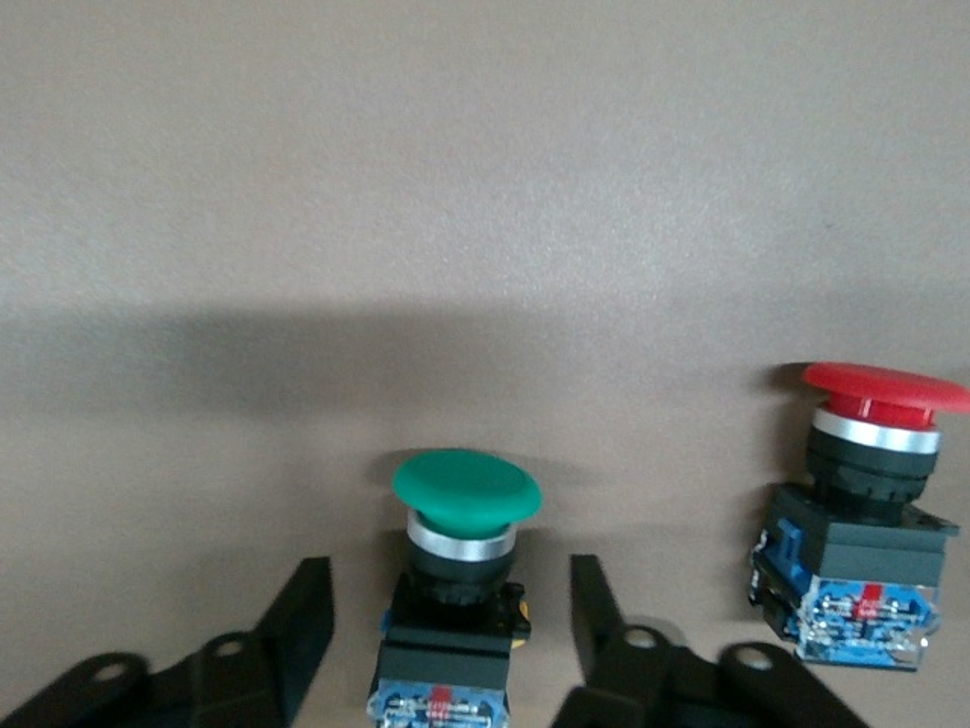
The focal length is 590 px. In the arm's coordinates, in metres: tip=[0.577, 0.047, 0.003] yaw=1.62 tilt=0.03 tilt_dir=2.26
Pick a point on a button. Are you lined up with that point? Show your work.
Button: pixel (463, 577)
Going straight down, the gripper lands at: (449, 580)
Offset right in the picture ≈ 0.003 m
Offset up in the picture ≈ 0.010 m
Picture right, in the arm's axes = (cos(yaw), sin(yaw)) = (cos(1.62), sin(1.62)) = (-0.049, 0.999)
Picture up, in the arm's axes = (-sin(yaw), cos(yaw)) = (-0.999, -0.049)
Move = offset right · picture right + offset up · picture up = 0.003 · (-0.049, 0.999) + 0.010 · (-0.999, -0.049) = (-0.010, 0.003) m
Goal = tip + move = (0.577, 0.047) + (-0.010, 0.003) = (0.567, 0.050) m
Length of the move = √((-0.010)² + 0.003²) = 0.010 m
Lined up (within 0.02 m)? 0.010 < 0.02, so yes
